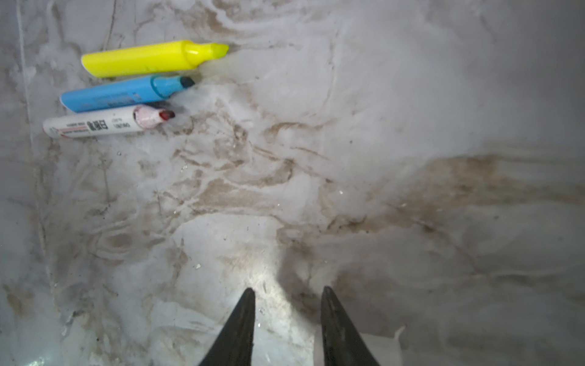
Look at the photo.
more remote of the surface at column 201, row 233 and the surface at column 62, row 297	the surface at column 62, row 297
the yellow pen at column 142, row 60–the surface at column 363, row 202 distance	15.9 centimetres
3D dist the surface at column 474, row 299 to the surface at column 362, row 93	9.5 centimetres
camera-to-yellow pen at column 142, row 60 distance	13.4 centimetres
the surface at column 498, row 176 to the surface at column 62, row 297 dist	30.2 centimetres
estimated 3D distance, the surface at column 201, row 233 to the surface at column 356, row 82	11.9 centimetres
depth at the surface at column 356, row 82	10.1 centimetres
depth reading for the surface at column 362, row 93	10.0 centimetres
